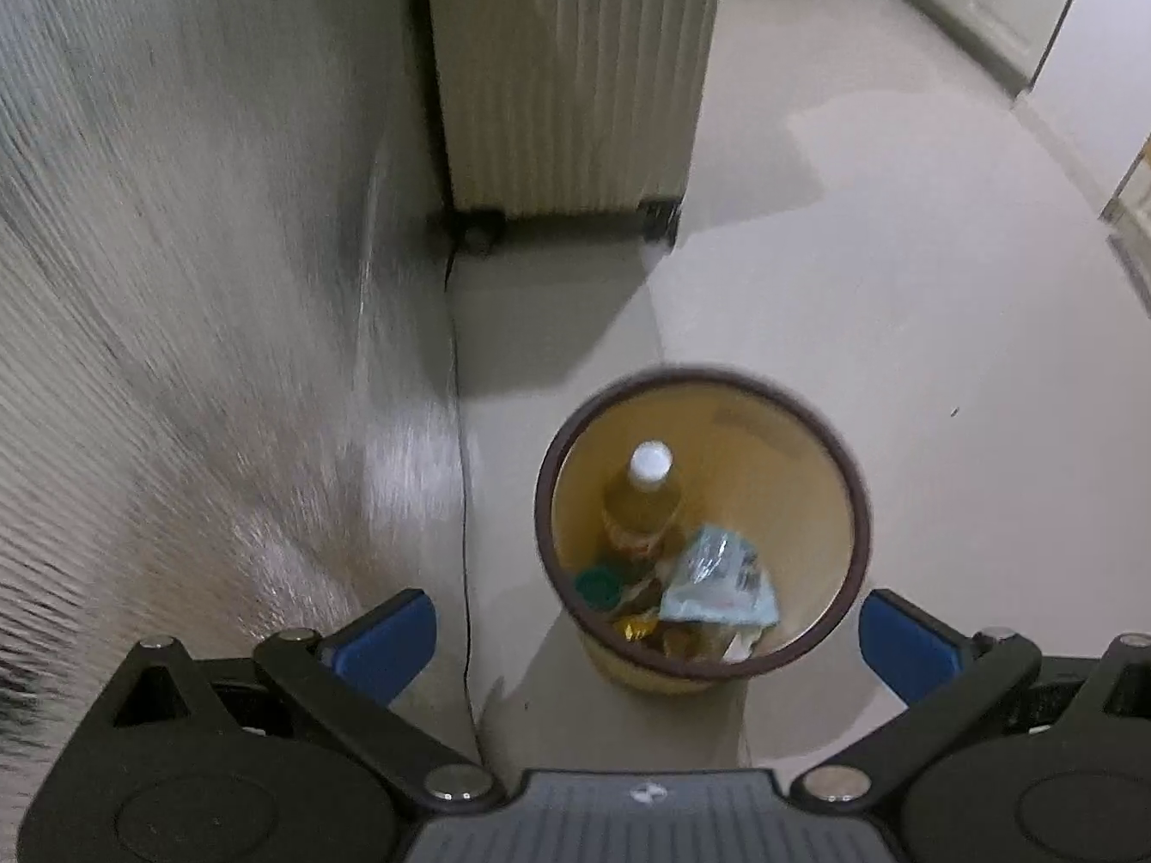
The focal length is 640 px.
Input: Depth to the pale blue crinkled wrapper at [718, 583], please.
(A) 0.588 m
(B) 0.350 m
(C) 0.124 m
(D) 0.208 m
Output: A
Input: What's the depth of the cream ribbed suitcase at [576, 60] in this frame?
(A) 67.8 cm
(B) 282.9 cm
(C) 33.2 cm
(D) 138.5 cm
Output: A
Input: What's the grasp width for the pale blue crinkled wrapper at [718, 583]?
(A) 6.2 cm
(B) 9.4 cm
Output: B
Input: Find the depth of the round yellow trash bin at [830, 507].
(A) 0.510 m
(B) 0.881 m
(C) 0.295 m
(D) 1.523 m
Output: A
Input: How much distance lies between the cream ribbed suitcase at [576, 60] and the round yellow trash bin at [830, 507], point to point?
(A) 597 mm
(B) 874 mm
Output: A
